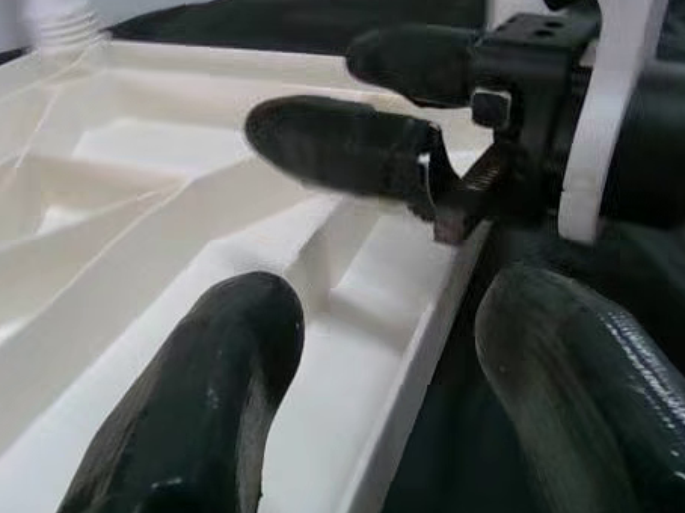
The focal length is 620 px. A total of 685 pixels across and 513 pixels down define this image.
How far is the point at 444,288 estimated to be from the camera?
0.630 ft

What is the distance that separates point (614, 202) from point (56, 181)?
0.242m

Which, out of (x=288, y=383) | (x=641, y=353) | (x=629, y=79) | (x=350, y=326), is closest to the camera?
(x=641, y=353)

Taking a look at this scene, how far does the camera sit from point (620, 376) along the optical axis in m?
0.066

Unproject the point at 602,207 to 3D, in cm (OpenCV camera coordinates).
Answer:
(7.1, -1.3, 16.8)

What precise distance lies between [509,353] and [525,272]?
1.4 cm

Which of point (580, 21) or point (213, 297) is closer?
point (213, 297)

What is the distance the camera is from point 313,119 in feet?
0.607

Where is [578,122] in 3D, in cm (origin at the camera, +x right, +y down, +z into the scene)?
(6.1, -3.5, 15.9)

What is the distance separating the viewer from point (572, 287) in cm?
8.5

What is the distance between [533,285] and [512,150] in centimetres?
9.1

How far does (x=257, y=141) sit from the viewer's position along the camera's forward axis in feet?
0.647

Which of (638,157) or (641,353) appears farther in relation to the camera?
(638,157)

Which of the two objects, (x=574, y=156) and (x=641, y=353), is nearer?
(x=641, y=353)

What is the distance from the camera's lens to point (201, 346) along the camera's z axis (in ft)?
0.235

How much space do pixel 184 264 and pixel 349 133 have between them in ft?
0.292

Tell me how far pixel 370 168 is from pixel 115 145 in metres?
0.210

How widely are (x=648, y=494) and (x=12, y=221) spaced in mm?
282

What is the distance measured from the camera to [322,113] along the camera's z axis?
7.29 inches

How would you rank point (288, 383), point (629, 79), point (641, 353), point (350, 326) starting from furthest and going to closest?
point (350, 326) → point (629, 79) → point (288, 383) → point (641, 353)

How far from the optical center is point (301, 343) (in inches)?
3.89

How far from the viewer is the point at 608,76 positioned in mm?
154

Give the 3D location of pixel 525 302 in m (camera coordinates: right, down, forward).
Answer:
(0.026, 0.007, 0.087)
